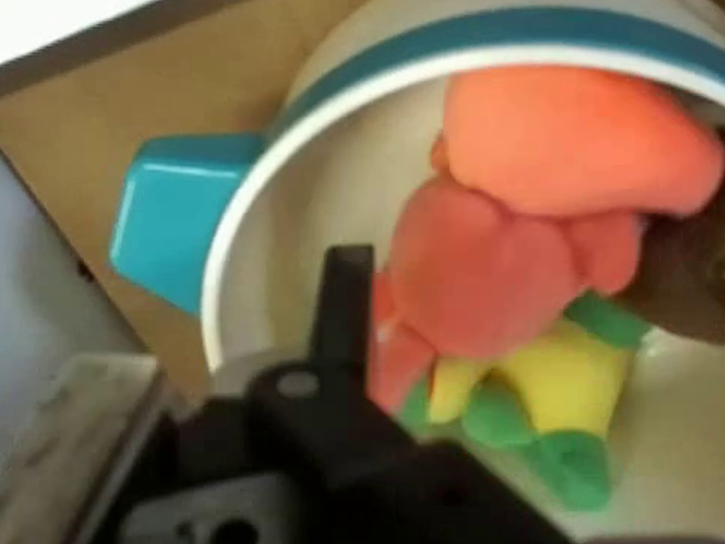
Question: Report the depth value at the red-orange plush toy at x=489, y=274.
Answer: It's 20.0 centimeters away.

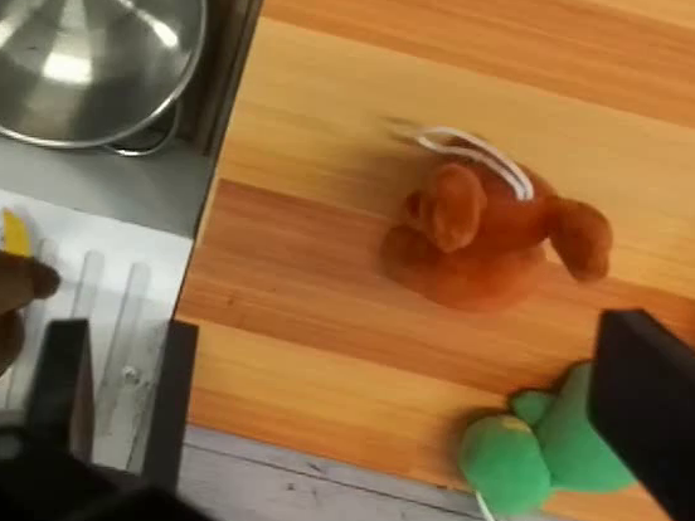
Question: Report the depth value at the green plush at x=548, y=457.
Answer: It's 36.5 centimeters away.

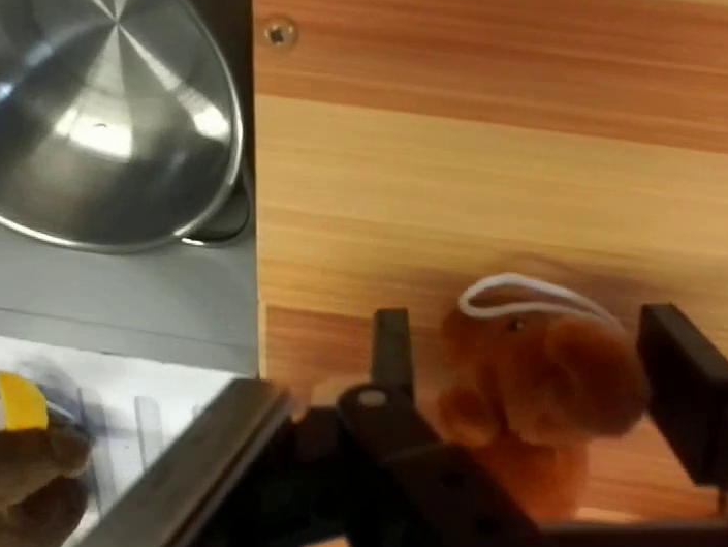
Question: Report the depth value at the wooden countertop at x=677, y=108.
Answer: It's 15.8 centimeters away.

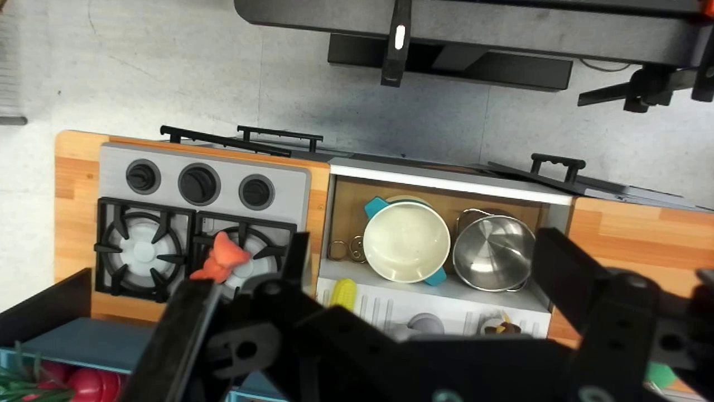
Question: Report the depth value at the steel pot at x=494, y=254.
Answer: It's 63.1 centimeters away.

